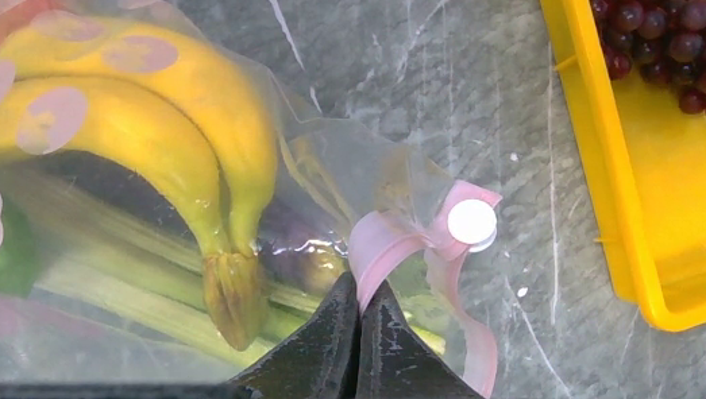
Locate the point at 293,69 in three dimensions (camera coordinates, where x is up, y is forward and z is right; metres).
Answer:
(0.085, 0.389, -0.038)

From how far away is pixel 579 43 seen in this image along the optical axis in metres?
0.356

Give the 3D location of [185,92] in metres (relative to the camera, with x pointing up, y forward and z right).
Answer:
(0.045, 0.251, -0.070)

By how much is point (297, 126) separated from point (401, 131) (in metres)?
0.070

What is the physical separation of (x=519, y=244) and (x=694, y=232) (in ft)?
0.465

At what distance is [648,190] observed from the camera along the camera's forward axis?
1.366ft

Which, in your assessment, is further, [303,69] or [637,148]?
[637,148]

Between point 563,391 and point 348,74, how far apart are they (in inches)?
10.48

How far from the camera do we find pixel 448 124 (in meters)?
0.401

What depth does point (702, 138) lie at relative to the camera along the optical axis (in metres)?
0.427

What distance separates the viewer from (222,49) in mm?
383

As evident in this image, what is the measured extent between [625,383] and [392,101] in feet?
0.863

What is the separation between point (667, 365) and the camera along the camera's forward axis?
1.346 ft

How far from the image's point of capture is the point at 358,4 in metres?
0.399

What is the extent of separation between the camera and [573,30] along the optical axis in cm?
36.0

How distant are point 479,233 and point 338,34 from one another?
0.816 feet

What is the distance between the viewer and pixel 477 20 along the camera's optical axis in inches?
16.13

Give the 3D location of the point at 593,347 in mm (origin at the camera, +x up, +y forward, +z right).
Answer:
(-106, 403, 173)

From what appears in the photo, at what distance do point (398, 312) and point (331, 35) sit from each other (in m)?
0.311
